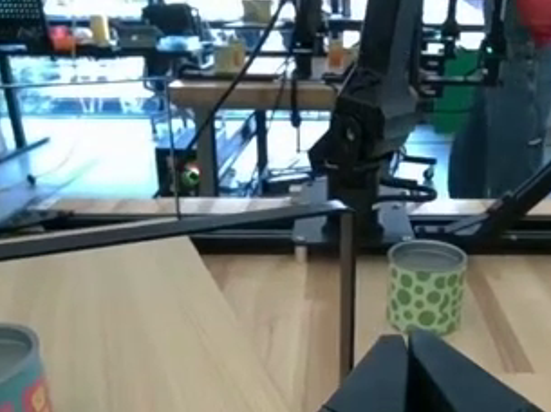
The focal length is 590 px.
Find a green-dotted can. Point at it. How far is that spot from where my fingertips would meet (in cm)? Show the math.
Where the fingertips would meet: at (403, 357), depth ≈ 11.0 cm
Green-dotted can: at (429, 264), depth ≈ 46.6 cm
Forward = object depth − fingertip depth = 46.6 − 11.0 = 35.6 cm
Right of the fingertips ≈ 5.3 cm
Down from the fingertips ≈ -1.1 cm
Straight-line distance = √(forward² + right² + down²) = √(35.6² + 5.3² + (-1.1)²) = 36.0 cm
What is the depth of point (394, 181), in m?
0.667
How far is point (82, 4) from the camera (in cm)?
338.2
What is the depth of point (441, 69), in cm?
245.8
